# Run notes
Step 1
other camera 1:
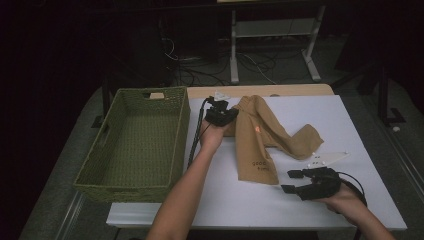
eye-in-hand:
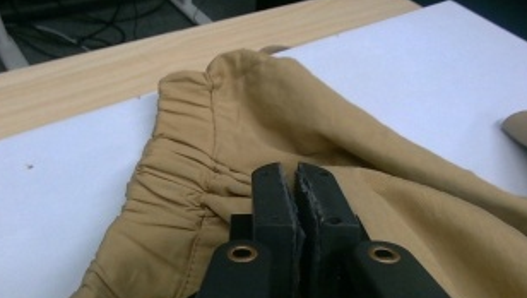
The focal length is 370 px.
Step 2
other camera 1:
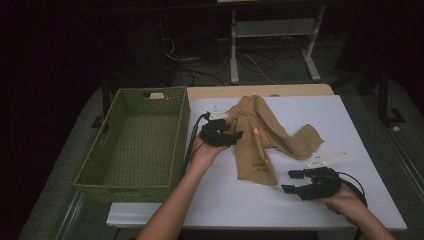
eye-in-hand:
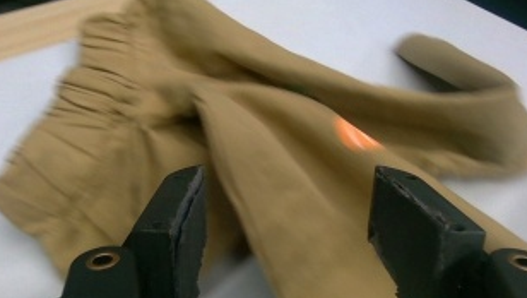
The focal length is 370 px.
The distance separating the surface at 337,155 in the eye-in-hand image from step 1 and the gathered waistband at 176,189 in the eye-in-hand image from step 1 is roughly 9.6 centimetres.
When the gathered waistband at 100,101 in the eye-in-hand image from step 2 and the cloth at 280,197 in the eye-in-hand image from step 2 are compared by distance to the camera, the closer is the cloth.
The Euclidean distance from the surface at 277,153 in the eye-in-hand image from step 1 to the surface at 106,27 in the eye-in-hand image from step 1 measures 153.4 centimetres.
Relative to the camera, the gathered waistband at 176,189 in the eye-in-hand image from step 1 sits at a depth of 18.9 centimetres.
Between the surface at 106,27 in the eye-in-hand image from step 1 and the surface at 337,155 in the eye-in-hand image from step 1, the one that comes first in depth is the surface at 337,155 in the eye-in-hand image from step 1.
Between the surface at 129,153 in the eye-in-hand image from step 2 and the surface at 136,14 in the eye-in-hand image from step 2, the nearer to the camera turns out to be the surface at 129,153 in the eye-in-hand image from step 2.
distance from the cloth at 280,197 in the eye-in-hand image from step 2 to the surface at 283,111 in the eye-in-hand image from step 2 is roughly 5.6 centimetres
